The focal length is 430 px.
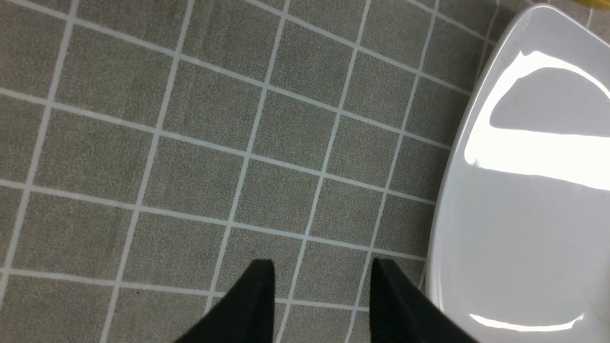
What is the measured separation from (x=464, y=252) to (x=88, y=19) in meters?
0.261

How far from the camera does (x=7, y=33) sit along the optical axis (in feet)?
0.610

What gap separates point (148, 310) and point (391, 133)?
0.575 feet

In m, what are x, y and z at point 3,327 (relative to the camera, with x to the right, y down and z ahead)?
(-0.141, 0.070, 0.198)

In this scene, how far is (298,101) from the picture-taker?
24.6 cm

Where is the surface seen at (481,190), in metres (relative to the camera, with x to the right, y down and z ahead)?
(0.120, 0.009, 0.299)

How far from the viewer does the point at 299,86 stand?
0.805 feet

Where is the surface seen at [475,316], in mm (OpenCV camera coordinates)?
(118, 98, 305)

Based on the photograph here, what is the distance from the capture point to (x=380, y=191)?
27.7 centimetres

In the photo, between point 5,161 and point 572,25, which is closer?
point 5,161

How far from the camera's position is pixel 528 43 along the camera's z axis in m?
0.292

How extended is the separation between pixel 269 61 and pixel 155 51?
0.059 m

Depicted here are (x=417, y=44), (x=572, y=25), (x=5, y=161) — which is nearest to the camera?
(x=5, y=161)

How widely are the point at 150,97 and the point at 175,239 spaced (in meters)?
0.074

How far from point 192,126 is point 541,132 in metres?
0.251

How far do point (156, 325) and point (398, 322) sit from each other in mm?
178

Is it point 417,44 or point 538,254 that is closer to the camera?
point 417,44

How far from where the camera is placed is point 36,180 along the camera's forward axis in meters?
0.197

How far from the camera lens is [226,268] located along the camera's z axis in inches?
9.45

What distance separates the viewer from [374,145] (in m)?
0.271

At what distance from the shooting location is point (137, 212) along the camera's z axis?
0.217 m

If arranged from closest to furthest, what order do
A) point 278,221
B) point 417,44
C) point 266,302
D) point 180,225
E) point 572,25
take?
point 266,302, point 180,225, point 278,221, point 417,44, point 572,25
